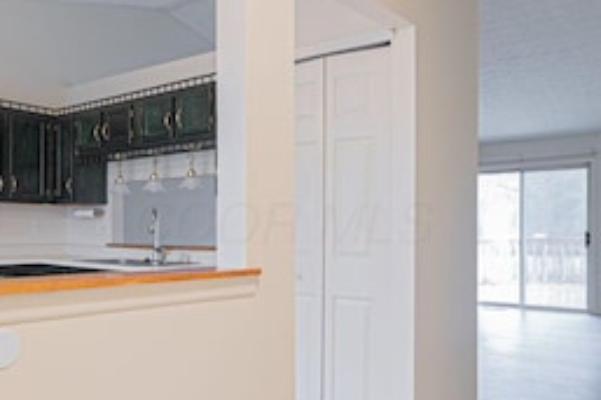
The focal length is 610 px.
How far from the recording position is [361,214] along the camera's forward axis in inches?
128

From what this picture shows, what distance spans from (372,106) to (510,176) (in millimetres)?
7312

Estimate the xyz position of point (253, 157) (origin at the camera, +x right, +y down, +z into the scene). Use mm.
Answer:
(-158, -134, 2014)

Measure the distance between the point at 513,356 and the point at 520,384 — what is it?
115 cm

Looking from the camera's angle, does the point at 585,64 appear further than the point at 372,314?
Yes

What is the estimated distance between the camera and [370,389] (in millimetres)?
3193

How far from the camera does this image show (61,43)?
5.49 meters

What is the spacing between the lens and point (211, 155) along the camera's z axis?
441cm

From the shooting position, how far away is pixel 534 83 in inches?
271

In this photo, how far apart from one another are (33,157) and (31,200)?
0.35 metres

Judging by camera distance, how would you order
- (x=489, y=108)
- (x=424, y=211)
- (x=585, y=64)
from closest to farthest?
1. (x=424, y=211)
2. (x=585, y=64)
3. (x=489, y=108)

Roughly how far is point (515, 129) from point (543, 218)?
5.23 feet

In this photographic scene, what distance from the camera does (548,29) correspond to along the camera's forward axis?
18.6 ft

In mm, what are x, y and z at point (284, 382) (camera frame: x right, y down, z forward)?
(-62, 654, 2150)

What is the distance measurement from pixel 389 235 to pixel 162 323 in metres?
1.66

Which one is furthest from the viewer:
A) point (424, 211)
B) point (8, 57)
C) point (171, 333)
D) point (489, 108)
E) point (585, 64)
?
point (489, 108)

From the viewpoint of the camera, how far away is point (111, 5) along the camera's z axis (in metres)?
5.73

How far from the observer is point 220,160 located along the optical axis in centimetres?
205

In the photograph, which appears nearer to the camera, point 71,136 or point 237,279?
point 237,279

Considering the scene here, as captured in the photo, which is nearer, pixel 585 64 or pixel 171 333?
pixel 171 333

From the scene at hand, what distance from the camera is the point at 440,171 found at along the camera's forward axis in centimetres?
329

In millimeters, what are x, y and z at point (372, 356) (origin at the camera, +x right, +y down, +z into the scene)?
(375, 829, 3188)

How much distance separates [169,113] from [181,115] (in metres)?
0.13
